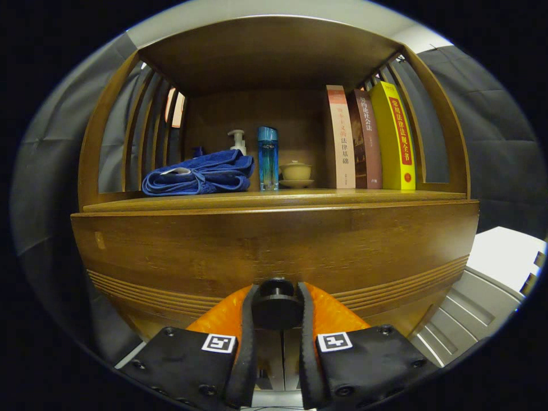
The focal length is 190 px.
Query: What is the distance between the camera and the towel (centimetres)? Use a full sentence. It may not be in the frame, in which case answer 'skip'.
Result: The range from the camera to the towel is 26.1 cm.
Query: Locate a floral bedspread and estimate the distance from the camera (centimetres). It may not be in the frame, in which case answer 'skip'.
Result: skip
